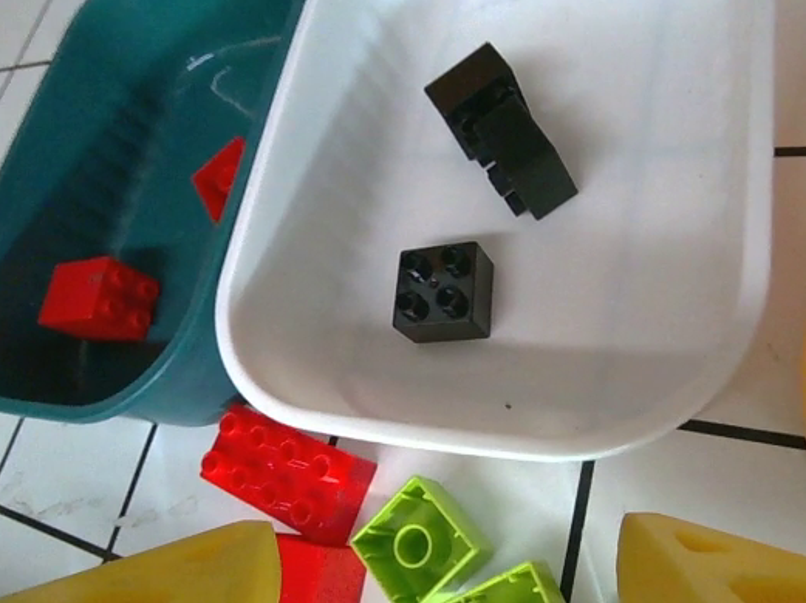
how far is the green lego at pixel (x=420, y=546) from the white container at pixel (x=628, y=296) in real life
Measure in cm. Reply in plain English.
Best guess: 11.0 centimeters.

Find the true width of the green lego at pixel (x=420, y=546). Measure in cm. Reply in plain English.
About 3.4 centimeters, judging by the image.

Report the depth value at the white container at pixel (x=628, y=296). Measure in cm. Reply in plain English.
I'd say 21.2 centimeters.

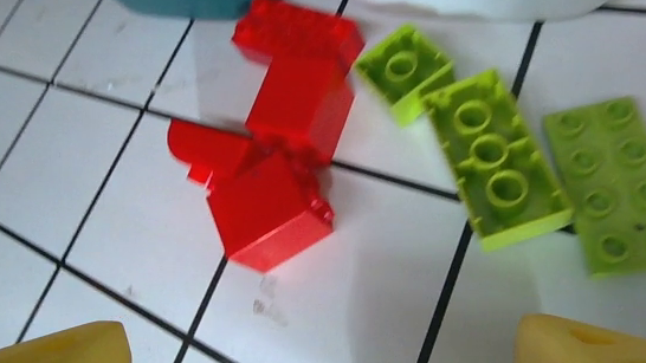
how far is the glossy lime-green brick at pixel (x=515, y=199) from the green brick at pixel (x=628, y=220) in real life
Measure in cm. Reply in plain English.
Best guess: 3.7 centimeters.

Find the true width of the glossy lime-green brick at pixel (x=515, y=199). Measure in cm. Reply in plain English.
About 3.1 centimeters, judging by the image.

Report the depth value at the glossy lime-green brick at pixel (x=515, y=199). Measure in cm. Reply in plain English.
I'd say 16.6 centimeters.

